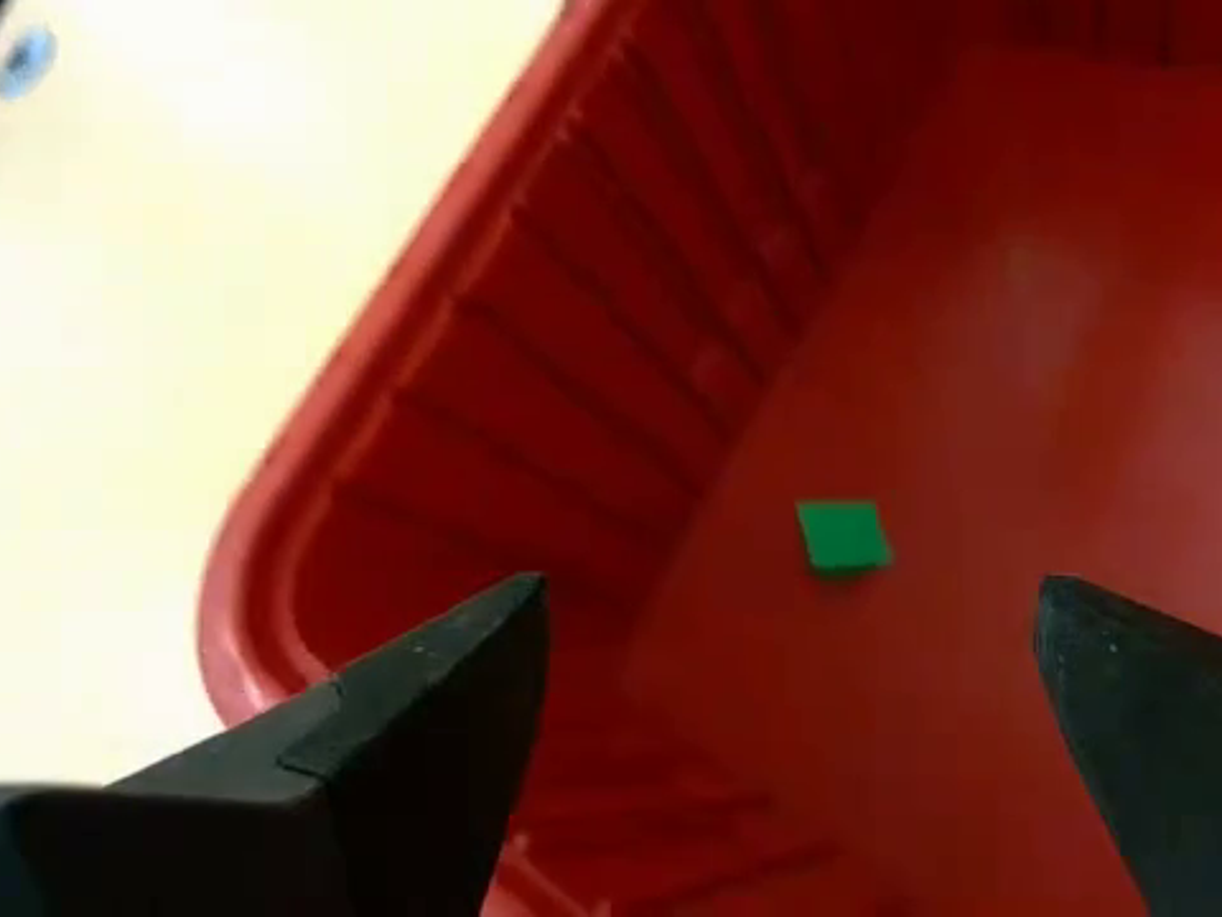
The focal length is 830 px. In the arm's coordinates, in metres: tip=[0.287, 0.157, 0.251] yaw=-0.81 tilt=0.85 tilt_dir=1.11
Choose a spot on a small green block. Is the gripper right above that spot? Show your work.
Small green block: pixel (846, 543)
Going straight down, the gripper lands at: (983, 767)
Gap right in the image ~ -0.045 m
Gap up in the image ~ 0.094 m
Image right, in the arm's axes = (cos(yaw), sin(yaw)) = (cos(-0.81), sin(-0.81)) = (0.689, -0.724)
Image up, in the arm's axes = (-sin(yaw), cos(yaw)) = (0.724, 0.689)
Move = gap right * image right + gap up * image up = -0.045 * (0.689, -0.724) + 0.094 * (0.724, 0.689) = (0.037, 0.097) m
New position = tip + move = (0.287, 0.157) + (0.037, 0.097) = (0.324, 0.254) m
Length of the move = sqrt(0.037**2 + 0.097**2) = 0.104 m
Lined up (within 0.02 m)? 0.104 >= 0.02, so no
